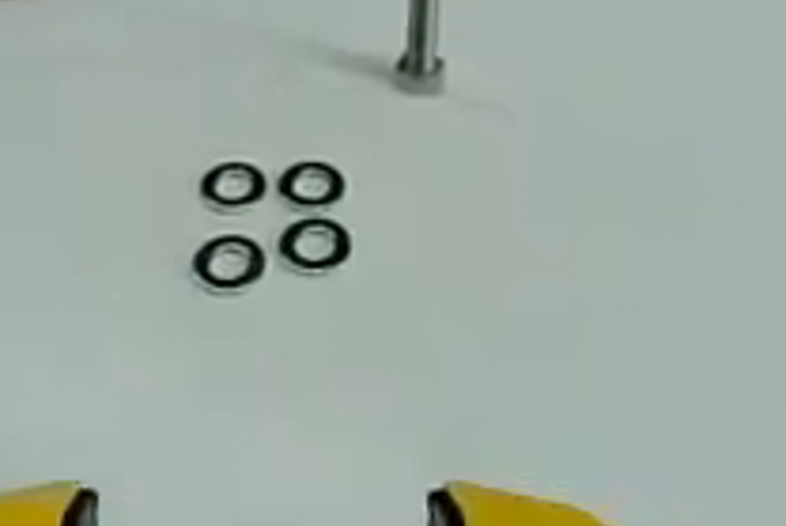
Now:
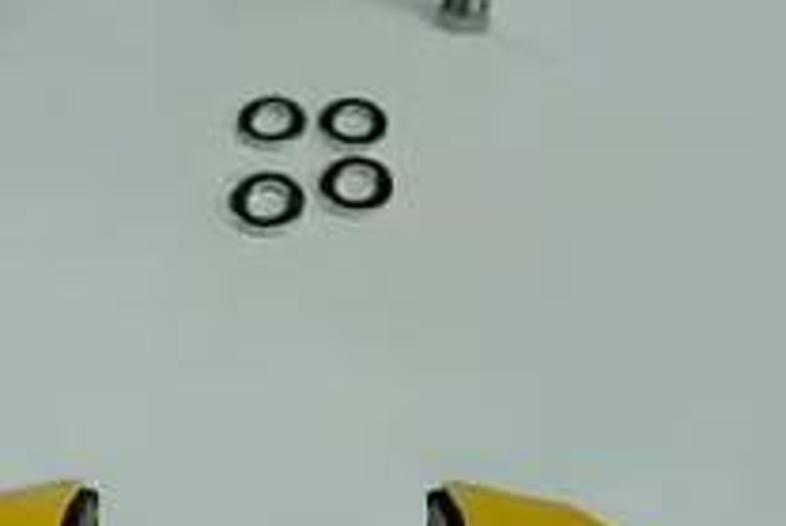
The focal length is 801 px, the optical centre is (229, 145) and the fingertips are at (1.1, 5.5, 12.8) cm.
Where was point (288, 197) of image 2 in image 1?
[249, 258]
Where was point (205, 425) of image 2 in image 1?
[178, 476]
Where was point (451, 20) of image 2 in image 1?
[407, 82]
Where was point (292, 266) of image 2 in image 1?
[257, 325]
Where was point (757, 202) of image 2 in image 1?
[713, 243]
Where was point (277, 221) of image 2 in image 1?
[240, 282]
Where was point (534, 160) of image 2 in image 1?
[490, 214]
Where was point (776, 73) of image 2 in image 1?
[731, 116]
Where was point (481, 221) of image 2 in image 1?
[441, 270]
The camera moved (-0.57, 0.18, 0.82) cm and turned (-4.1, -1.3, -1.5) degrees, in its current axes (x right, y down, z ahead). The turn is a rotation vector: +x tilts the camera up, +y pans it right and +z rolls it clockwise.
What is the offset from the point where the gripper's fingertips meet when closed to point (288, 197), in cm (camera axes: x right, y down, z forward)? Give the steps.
Match in image 1: (249, 258)
Lens distortion: small
Corrected for the turn = (249, 258) rotated by (4.1, 1.3, 1.5) degrees = (265, 201)
Disparity in x = 265 − 288 = -23 px
Pixels from centre = 265 − 229 = 36 px
Depth = (focal length × move right − pixels from centre × move ahead) / disparity = (801 × (-0.57) − 36 × 0.82) / (-23) = (-456.57 − 29.52) / (-23) = -486.09 / (-23) = 21.1 cm
Right of the camera = (x − centre x) × depth / focal length = (288 − 229) × 21.1 / 801 = 1.6 cm
Down from the camera = (y − centre y) × depth / focal length = (197 − 145) × 21.1 / 801 = 1.4 cm
Offset = (right, down, depth) − fingertips = (1.6, 1.4, 21.1) − (1.1, 5.5, 12.8) = (0.5, -4.1, 8.3) cm
Is that point where the fingertips would close? no
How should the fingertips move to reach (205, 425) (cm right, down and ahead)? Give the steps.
Match in image 1: (178, 476)
Lens distortion: too large to triangulate
Depth by eye ≈ 16.8 cm
Right of the camera ≈ -0.5 cm
Down from the camera ≈ 6.1 cm
Offset = (right, down, depth) − fingertips = (-0.5, 6.1, 16.8) − (1.1, 5.5, 12.8) = (-1.6, 0.6, 4.0) cm
Is that point where the fingertips would close? no
